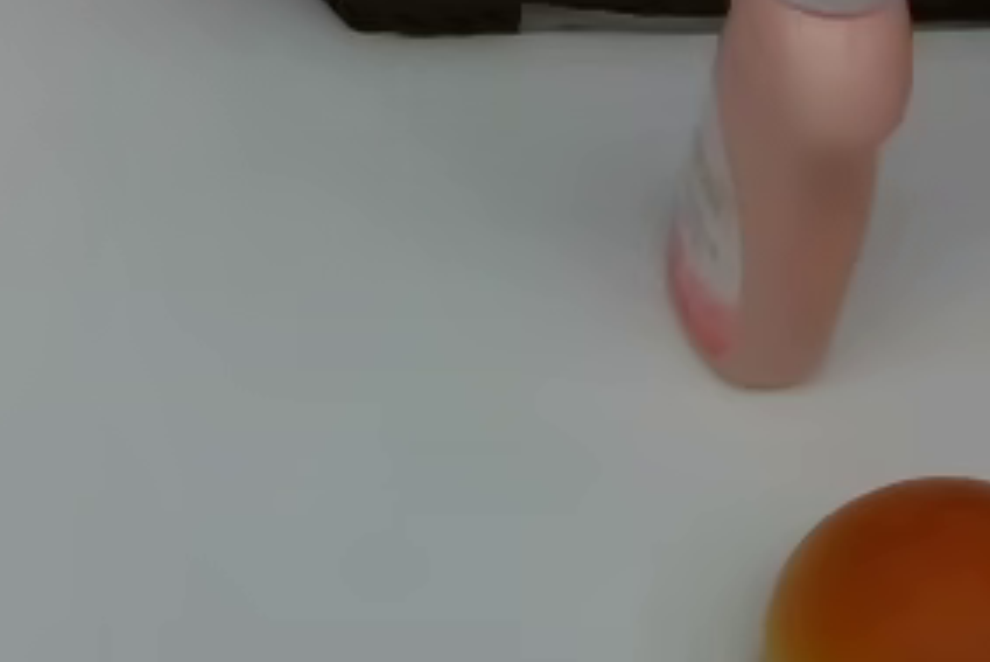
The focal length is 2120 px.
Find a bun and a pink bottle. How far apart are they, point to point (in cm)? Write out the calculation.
Bun: at (946, 632), depth ≈ 38.6 cm
Pink bottle: at (813, 54), depth ≈ 40.8 cm
Gap across the image ≈ 11.0 cm
Depth gap = 40.8 − 38.6 = 2.2 cm
Straight-line distance = √(gap across the image² + depth gap²) = √(11.0² + 2.2²) = 11.2 cm
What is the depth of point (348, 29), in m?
0.55
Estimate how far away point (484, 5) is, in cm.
52.9
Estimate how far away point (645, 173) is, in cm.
51.8
